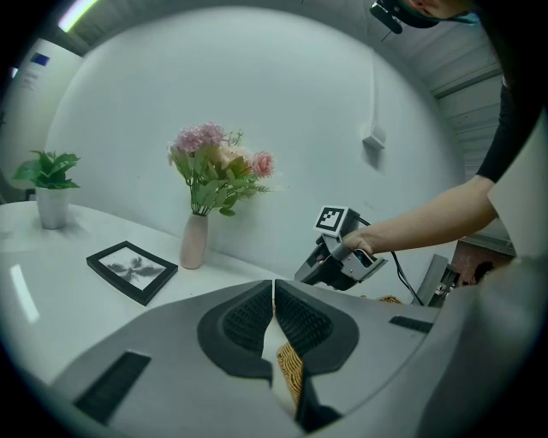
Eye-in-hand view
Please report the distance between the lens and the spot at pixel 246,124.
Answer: 0.350 metres
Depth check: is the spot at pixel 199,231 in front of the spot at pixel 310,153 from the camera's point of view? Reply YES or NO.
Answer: YES
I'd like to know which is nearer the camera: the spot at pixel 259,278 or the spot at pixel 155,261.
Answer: The spot at pixel 155,261
